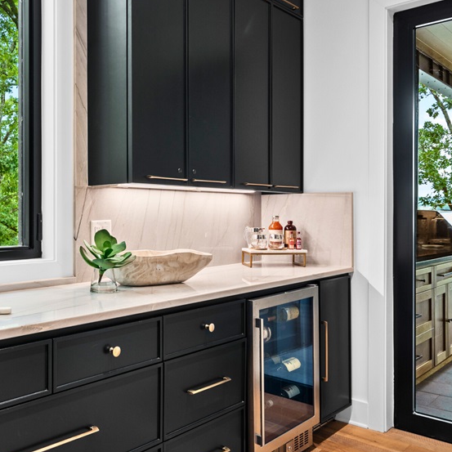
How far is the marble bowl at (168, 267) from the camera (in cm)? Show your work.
Opposite edges: (113, 269), (205, 267)
Real span ≈ 37.6 cm
Span in pixels = √((205 - 113)² + (269 - 267)²) = 92 px
Focal length ≈ 540 px
Distance = focal length × real span / span in pixels = 540 × 37.6 / 92 = 220.7 cm
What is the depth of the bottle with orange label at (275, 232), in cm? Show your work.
Opposite edges: (276, 215), (275, 249)
Real span ≈ 19.6 cm
Span in pixels = √((276 - 275)² + (249 - 215)²) = 34 px
Distance = focal length × real span / span in pixels = 540 × 19.6 / 34 = 311.3 cm
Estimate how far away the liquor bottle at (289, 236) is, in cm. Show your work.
Opposite edges: (289, 220), (290, 248)
Real span ≈ 16.5 cm
Span in pixels = √((290 - 289)² + (248 - 220)²) = 28 px
Distance = focal length × real span / span in pixels = 540 × 16.5 / 28 = 318.2 cm
